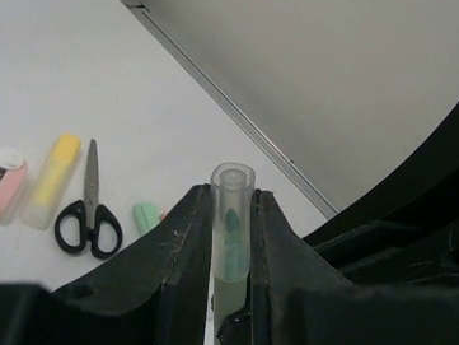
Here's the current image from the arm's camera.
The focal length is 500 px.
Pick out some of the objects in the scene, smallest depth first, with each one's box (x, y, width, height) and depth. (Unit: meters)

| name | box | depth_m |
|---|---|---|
| black scissors | [55, 140, 68, 120] | 0.484 |
| yellow glue stick | [22, 134, 59, 95] | 0.484 |
| green highlighter | [132, 202, 29, 35] | 0.508 |

